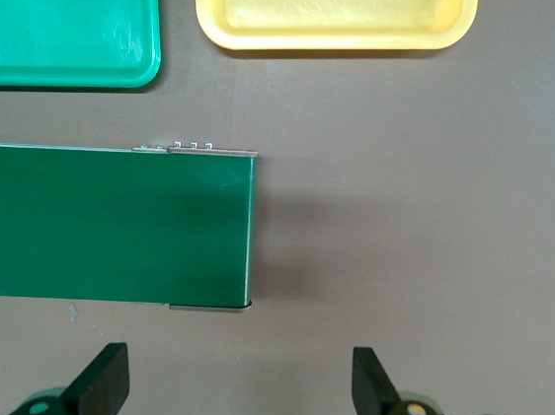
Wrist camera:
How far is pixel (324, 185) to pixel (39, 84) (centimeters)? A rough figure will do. About 31 centimeters apart.
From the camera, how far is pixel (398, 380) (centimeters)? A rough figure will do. 48 centimeters, roughly.
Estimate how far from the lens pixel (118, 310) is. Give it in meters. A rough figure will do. Estimated at 0.45 meters.
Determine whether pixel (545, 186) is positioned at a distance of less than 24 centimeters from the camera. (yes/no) No.
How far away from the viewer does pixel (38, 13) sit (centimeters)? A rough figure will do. Estimated at 38 centimeters.
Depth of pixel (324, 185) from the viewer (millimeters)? About 426 millimeters.
